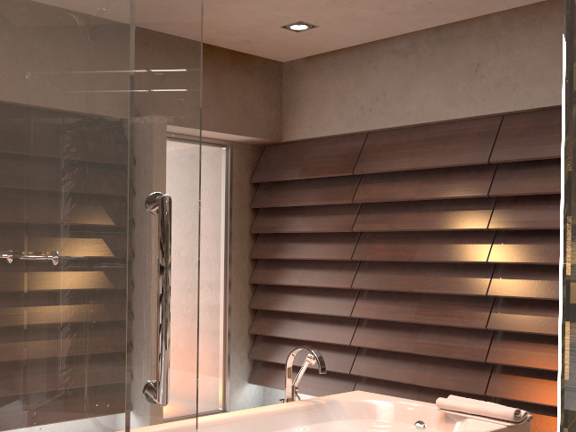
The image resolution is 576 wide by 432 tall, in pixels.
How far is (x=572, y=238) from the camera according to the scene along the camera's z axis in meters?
0.19

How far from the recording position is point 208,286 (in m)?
5.70

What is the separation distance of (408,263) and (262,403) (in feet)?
5.78

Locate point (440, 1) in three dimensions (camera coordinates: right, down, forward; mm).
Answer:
(787, -1112, 4256)

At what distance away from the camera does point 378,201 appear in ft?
16.9

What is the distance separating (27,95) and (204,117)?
390cm

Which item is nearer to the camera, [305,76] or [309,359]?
[309,359]

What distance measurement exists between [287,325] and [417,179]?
1.47 m

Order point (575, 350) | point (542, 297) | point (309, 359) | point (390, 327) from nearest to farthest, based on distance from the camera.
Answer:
point (575, 350)
point (309, 359)
point (542, 297)
point (390, 327)

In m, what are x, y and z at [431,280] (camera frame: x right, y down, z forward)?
(0.87, 0.40, 4.89)

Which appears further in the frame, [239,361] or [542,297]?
[239,361]

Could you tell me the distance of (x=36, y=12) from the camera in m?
1.47

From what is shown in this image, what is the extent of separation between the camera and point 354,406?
12.1 ft

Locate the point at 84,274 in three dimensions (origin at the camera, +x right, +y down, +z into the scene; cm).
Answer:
(-39, 11, 148)

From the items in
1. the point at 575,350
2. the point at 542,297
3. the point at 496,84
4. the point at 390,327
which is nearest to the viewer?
the point at 575,350

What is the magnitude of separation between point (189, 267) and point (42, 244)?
290mm

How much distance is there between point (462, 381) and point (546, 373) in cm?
49

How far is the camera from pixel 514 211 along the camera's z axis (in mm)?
4558

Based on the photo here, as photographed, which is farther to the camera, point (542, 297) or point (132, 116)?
point (542, 297)

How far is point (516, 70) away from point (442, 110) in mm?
505

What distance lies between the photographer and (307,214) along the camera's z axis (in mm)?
5654

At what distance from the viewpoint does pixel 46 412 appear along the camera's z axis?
57.0 inches

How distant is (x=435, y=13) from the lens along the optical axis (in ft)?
14.7
